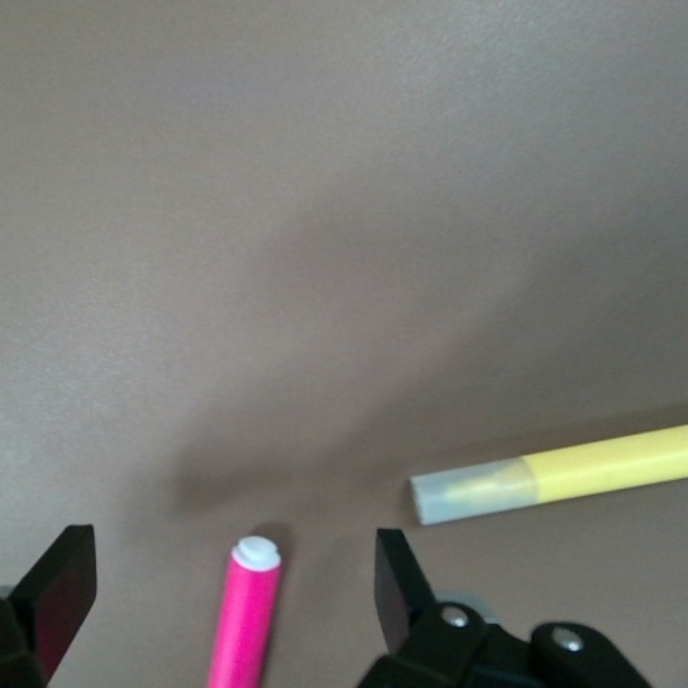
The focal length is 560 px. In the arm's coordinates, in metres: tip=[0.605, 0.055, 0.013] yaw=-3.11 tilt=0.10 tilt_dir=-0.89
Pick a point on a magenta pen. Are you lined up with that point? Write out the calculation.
Magenta pen: pixel (248, 615)
Going straight down, the gripper lands at: (247, 523)
Gap right in the picture ≈ 0.001 m
Gap up in the picture ≈ -0.027 m
Picture right, in the arm's axes = (cos(yaw), sin(yaw)) = (cos(-3.11), sin(-3.11)) = (-1.000, -0.032)
Picture up, in the arm's axes = (-sin(yaw), cos(yaw)) = (0.032, -1.000)
Move = gap right × picture right + gap up × picture up = 0.001 × (-1.000, -0.032) + (-0.027) × (0.032, -1.000) = (-0.002, 0.027) m
New position = tip + move = (0.605, 0.055) + (-0.002, 0.027) = (0.603, 0.082) m
Distance to move = √((-0.002)² + 0.027²) = 0.027 m
Lined up (within 0.02 m)? 0.027 ≥ 0.02, so no
